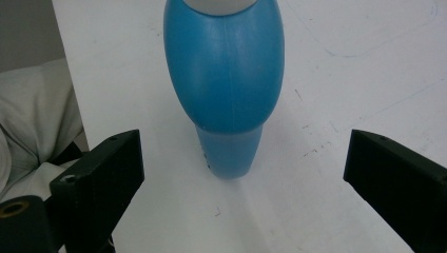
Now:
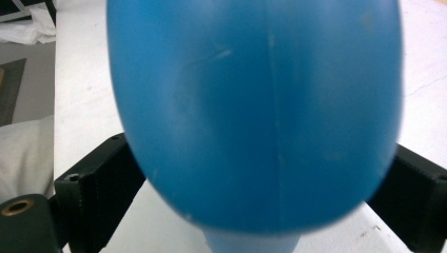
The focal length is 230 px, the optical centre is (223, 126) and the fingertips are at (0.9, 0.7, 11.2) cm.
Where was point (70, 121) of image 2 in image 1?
[84, 72]
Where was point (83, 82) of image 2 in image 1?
[88, 35]
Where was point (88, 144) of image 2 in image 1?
[103, 92]
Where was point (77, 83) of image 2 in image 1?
[82, 36]
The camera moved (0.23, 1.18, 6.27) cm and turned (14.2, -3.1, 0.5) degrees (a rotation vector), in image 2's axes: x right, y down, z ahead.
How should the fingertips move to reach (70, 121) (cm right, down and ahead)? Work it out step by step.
Match in image 1: (84, 72)
Lens distortion: small
Without the rotation = (84, 72) rotated by (-14.2, 3.1, -0.5) degrees = (104, 132)
Disparity in x = 104 - 70 = 34 px
Pixels from centre = 104 - 223 = -119 px
Depth = (focal length * move right - pixels from centre * move ahead) / disparity = (230 * 0.23 - (-119) * 6.27) / 34 = (52.9 - (-746.13)) / 34 = 799.03 / 34 = 23.5 cm
Right of the camera ~ -15.8 cm
Down from the camera ~ -0.5 cm
Offset = (right, down, depth) - fingertips = (-15.8, -0.5, 23.5) - (0.9, 0.7, 11.2) = (-16.7, -1.2, 12.3) cm
Would the fingertips close on that exact spot? no
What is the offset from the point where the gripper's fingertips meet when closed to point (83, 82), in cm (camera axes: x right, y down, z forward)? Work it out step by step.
Match in image 1: (88, 35)
Lens distortion: small
Without the rotation = (88, 35) rotated by (-14.2, 3.1, -0.5) degrees = (111, 99)
Disparity in x = 111 - 83 = 28 px
Pixels from centre = 111 - 223 = -112 px
Depth = (focal length * move right - pixels from centre * move ahead) / disparity = (230 * 0.23 - (-112) * 6.27) / 28 = (52.9 - (-702.24)) / 28 = 755.14 / 28 = 27.0 cm
Right of the camera = (x - centre x) * depth / focal length = (83 - 223) * 27.0 / 230 = -16.4 cm
Down from the camera = (y - centre y) * depth / focal length = (82 - 126) * 27.0 / 230 = -5.2 cm
Offset = (right, down, depth) - fingertips = (-16.4, -5.2, 27.0) - (0.9, 0.7, 11.2) = (-17.3, -5.9, 15.8) cm
Would the fingertips close on that exact spot? no
